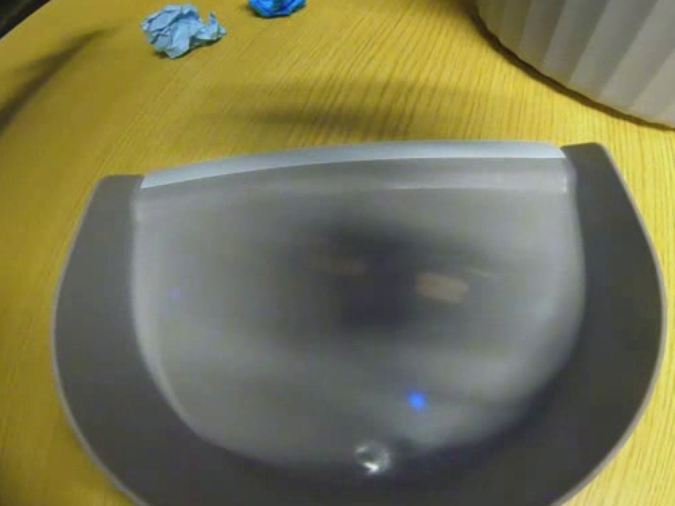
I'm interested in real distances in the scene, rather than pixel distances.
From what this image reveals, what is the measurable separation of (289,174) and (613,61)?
151mm

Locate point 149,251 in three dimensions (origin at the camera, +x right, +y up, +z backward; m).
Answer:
(-0.075, 0.003, -0.160)

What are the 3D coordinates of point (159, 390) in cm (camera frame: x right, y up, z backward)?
(-6.4, -5.2, -13.6)

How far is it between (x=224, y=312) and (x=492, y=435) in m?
0.103

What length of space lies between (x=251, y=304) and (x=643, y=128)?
207 millimetres

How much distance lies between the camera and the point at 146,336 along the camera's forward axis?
0.480ft

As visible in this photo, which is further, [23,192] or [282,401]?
[23,192]

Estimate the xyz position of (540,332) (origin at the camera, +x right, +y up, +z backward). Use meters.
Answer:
(0.069, -0.029, -0.132)

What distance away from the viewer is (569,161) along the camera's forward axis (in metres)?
0.152

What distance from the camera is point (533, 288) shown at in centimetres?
13.9

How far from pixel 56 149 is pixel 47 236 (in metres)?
0.067

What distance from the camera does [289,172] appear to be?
16.2 centimetres

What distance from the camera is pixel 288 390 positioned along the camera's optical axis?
0.134m

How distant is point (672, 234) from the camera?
0.144 m

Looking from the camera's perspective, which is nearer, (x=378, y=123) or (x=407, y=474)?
(x=407, y=474)

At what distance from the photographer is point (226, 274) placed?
153mm

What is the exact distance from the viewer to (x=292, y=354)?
13.9 centimetres

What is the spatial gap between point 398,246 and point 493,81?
11.5 cm

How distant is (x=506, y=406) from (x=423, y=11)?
24.4cm

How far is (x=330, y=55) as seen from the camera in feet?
0.670

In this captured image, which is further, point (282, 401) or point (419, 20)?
point (419, 20)
